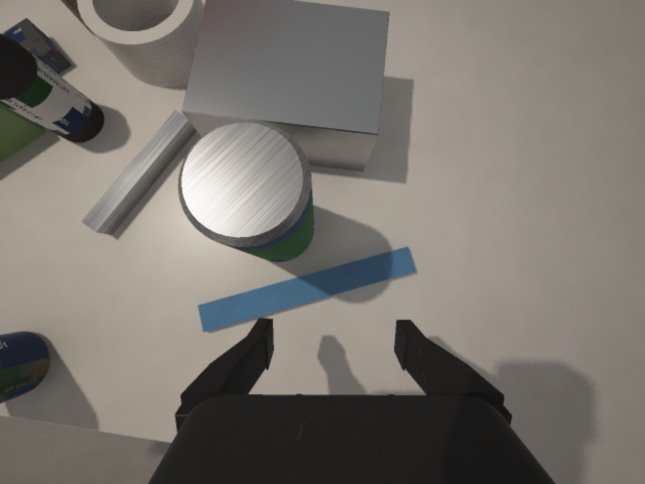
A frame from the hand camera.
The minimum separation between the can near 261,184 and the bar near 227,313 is 17 millimetres.
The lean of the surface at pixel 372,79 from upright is 90 deg.
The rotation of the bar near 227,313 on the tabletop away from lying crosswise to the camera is 16 deg.
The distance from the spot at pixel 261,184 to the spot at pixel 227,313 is 148 millimetres.
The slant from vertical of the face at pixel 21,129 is 0 deg.
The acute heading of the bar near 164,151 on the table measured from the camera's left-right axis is 56 deg.
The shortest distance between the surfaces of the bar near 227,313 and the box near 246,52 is 83 millimetres.
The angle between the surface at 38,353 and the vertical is 0 deg.
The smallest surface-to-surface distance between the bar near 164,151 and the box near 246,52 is 23 millimetres.
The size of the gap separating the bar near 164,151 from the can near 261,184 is 94 millimetres.
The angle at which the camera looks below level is 82 deg.
